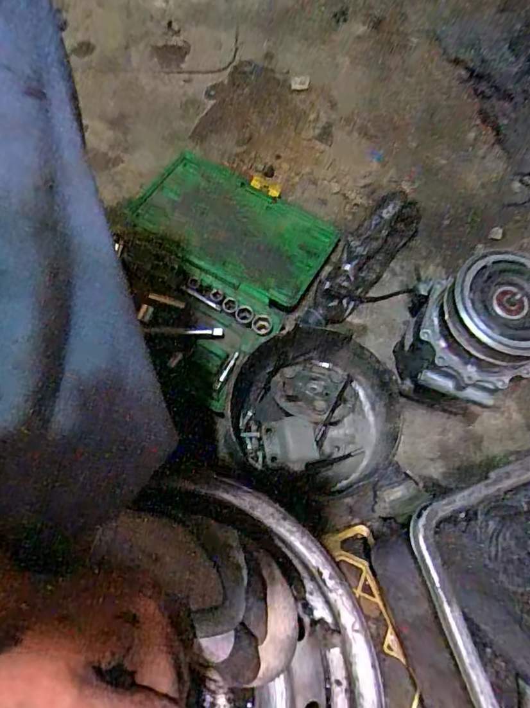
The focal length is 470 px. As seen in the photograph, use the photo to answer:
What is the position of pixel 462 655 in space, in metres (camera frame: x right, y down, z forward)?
(0.140, 0.214, 0.337)

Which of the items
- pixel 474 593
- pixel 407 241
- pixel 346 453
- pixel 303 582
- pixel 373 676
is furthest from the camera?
pixel 407 241

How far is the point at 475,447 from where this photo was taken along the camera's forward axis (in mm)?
584

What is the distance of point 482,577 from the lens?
48.7cm

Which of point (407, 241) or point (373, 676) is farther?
point (407, 241)

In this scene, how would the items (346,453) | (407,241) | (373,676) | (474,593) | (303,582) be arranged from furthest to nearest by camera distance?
1. (407,241)
2. (346,453)
3. (474,593)
4. (303,582)
5. (373,676)

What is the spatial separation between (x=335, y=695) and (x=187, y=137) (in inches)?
29.69

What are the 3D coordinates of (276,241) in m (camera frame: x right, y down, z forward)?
(0.016, -0.154, 0.650)

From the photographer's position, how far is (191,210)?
664 millimetres

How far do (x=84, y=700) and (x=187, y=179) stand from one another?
24.93 inches

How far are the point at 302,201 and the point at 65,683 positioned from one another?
2.124ft

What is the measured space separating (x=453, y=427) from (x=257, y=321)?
11.02 inches

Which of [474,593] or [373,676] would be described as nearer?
[373,676]

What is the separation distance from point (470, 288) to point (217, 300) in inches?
11.89

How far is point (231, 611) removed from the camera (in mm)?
334

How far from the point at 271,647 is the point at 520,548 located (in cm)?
30.7

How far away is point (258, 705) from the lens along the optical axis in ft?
1.237

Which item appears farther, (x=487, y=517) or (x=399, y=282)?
(x=399, y=282)

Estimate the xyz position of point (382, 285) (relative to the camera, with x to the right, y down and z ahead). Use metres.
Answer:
(0.160, -0.094, 0.650)

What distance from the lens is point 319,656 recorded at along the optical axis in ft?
1.343

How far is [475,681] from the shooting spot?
12.98 inches

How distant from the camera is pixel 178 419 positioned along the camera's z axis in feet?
1.855

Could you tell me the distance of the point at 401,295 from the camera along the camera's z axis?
65.6 cm
